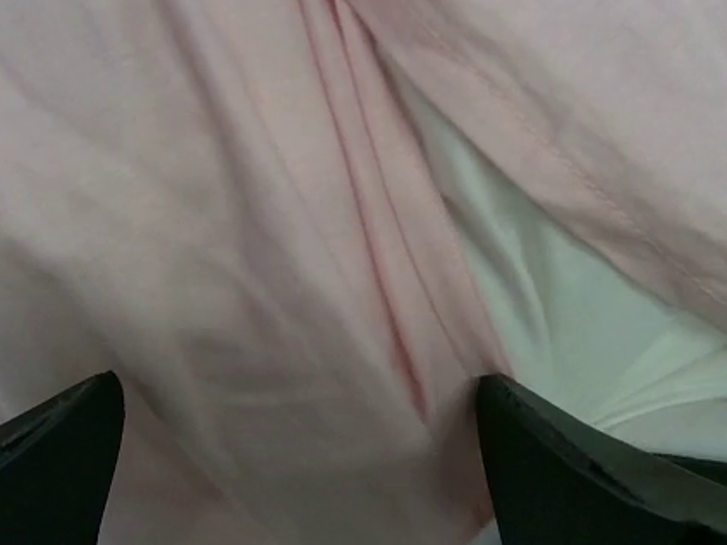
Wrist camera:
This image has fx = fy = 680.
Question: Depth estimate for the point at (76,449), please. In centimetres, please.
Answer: approximately 11.8 centimetres

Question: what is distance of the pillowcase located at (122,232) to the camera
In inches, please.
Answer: approximately 5.4 inches

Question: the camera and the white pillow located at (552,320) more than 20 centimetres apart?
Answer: no

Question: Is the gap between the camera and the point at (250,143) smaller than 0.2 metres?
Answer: yes

